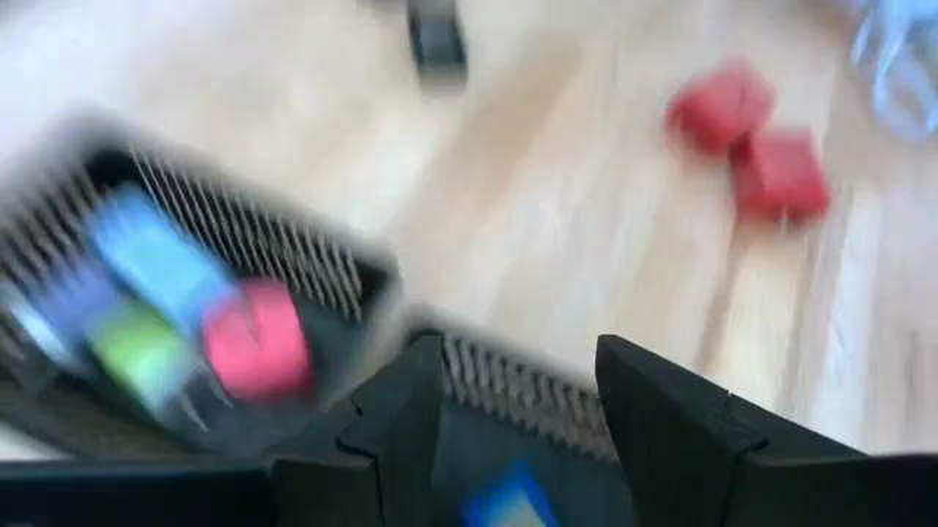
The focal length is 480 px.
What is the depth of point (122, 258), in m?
0.19
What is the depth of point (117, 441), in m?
0.18
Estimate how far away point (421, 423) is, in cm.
8.1
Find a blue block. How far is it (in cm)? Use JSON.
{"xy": [173, 273], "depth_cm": 19.2}
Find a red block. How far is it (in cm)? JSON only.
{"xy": [721, 107], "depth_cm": 31.3}
